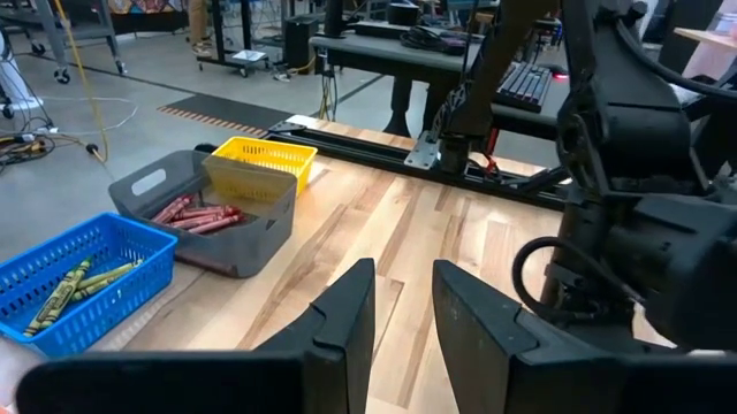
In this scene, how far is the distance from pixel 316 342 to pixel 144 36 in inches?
247.83

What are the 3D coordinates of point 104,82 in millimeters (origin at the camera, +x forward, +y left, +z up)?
(3492, 2534, 1216)

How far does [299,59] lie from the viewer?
4.099 meters

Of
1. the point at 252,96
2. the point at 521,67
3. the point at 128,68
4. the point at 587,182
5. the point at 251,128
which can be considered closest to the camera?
the point at 587,182

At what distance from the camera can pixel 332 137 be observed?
30.61 inches

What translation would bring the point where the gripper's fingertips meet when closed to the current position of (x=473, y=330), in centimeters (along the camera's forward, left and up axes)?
(-3.4, -1.1, -0.6)

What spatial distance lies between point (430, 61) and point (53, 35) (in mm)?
4016

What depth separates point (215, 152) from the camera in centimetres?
59.6

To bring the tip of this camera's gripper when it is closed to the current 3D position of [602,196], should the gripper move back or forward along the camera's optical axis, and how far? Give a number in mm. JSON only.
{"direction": "forward", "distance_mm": 125}

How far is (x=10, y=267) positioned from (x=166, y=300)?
13.9 cm

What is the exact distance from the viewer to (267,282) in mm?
443

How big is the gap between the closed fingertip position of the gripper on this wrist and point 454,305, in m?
0.025

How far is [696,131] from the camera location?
0.530 m

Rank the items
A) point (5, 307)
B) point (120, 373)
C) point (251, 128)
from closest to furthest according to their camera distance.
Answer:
point (120, 373)
point (5, 307)
point (251, 128)

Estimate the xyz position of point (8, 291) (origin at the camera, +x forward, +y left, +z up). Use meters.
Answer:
(0.354, 0.348, -0.078)

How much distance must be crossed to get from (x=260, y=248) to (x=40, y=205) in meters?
2.092

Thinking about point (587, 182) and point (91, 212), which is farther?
point (91, 212)

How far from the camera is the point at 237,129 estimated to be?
9.287ft

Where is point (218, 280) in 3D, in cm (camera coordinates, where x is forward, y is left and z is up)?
(43.7, 18.1, -8.2)

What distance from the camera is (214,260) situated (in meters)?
0.430

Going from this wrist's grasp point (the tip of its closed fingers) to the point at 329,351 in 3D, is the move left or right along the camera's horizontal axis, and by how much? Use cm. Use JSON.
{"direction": "left", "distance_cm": 1.7}

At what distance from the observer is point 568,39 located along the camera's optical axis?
0.979ft

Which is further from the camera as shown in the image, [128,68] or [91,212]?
[128,68]

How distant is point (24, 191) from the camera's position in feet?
6.402

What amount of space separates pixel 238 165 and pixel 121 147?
2451mm

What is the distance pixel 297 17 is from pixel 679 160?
4.436 m
